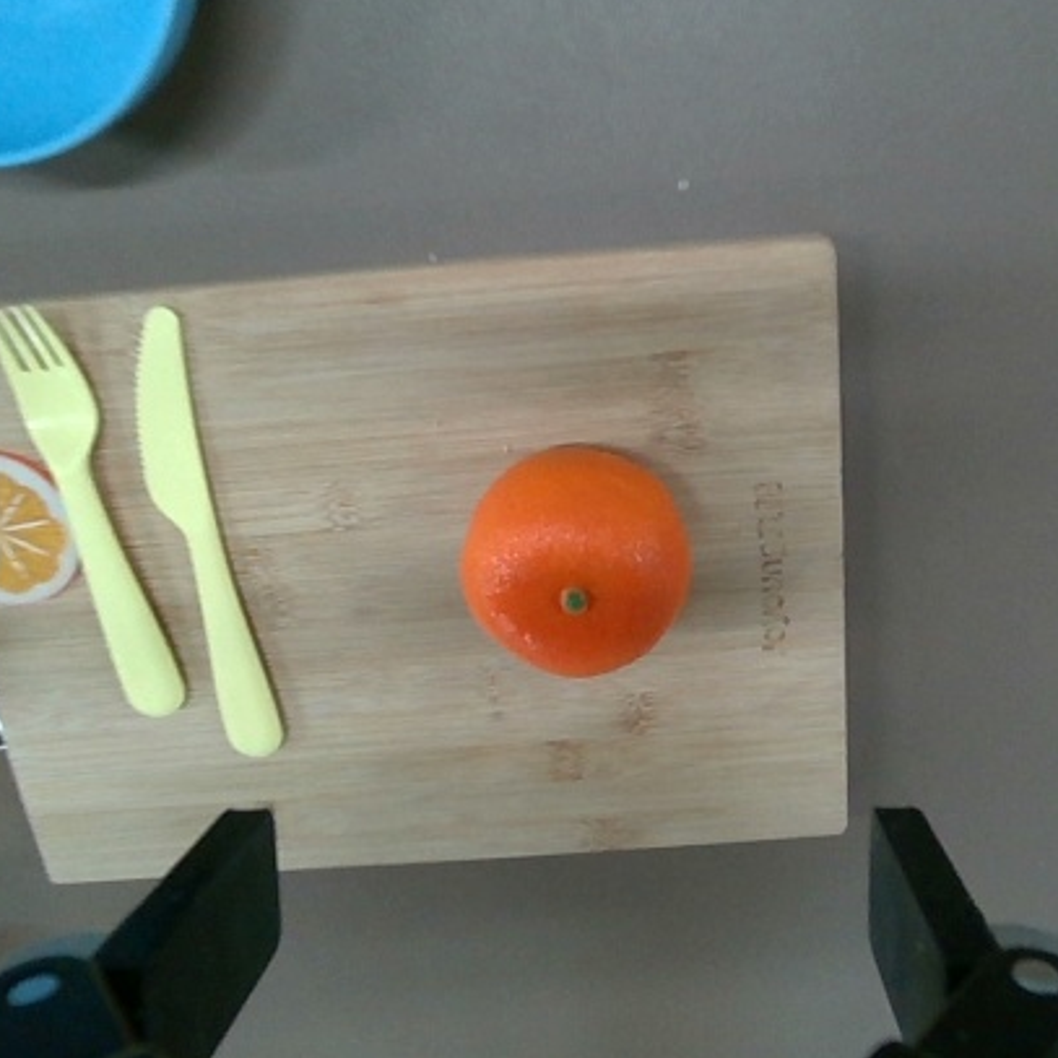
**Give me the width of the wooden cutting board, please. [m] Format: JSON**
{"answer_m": 0.283}

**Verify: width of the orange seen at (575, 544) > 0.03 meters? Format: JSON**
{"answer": true}

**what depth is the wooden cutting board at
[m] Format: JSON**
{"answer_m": 0.350}

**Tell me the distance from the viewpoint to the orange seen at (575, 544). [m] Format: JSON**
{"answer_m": 0.310}

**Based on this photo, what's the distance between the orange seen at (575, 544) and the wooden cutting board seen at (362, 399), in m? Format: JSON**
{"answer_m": 0.098}

